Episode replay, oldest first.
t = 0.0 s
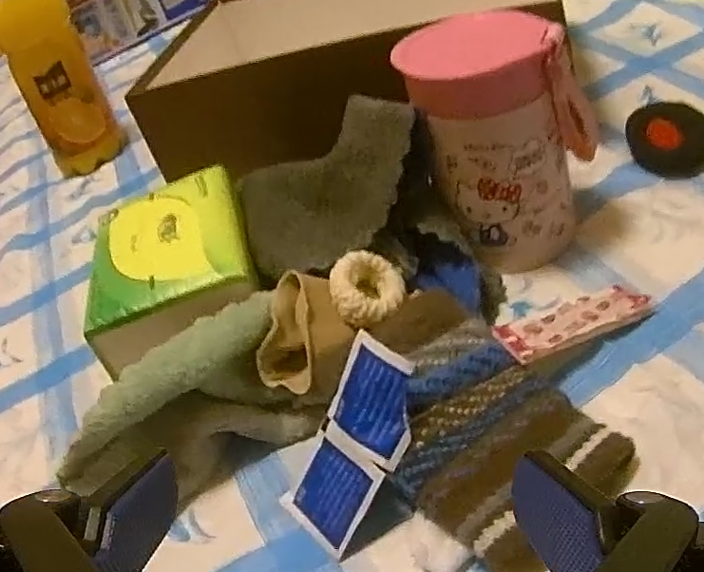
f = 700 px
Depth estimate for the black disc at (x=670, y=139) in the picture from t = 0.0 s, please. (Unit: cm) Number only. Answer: 46.3
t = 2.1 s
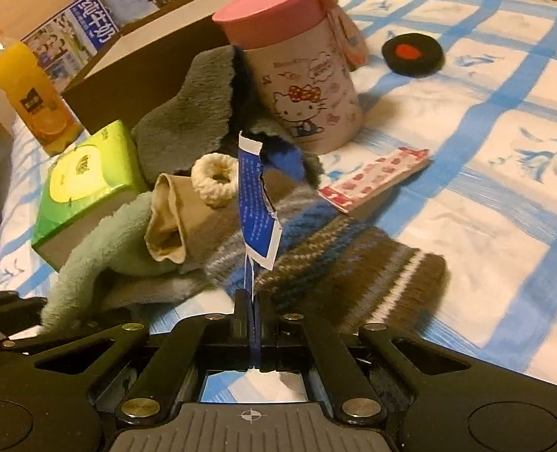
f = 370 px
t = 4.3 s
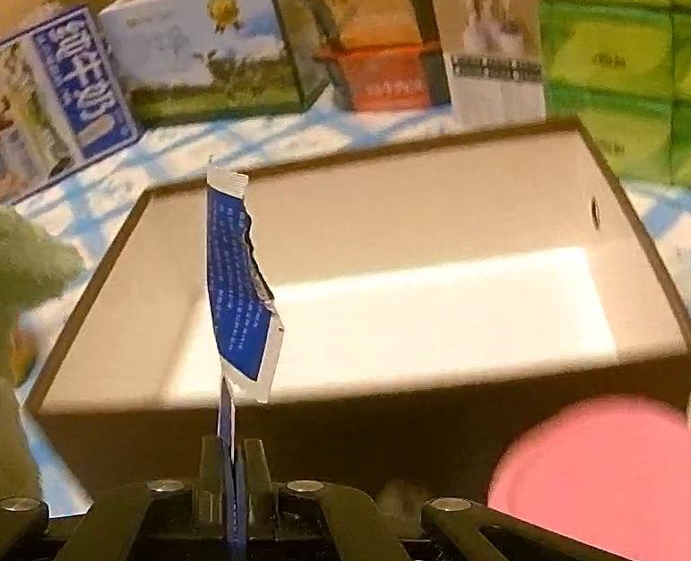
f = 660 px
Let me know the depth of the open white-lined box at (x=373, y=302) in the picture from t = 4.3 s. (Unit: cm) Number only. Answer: 52.8
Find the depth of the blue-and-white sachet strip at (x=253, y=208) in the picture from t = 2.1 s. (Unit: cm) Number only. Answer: 13.6
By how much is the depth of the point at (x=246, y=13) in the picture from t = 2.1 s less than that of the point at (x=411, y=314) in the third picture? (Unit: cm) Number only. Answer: 27.2
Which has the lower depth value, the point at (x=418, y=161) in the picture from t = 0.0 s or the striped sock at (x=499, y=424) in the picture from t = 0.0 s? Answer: striped sock at (x=499, y=424) in the picture from t = 0.0 s
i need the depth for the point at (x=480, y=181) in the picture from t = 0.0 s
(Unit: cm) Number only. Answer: 39.1
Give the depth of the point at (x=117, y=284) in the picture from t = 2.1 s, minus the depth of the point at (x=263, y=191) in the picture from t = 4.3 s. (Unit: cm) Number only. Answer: -26.4
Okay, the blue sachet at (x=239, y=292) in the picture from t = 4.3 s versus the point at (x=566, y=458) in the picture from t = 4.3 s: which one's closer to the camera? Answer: blue sachet at (x=239, y=292) in the picture from t = 4.3 s
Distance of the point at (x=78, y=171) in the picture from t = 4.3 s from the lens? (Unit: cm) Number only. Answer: 90.4
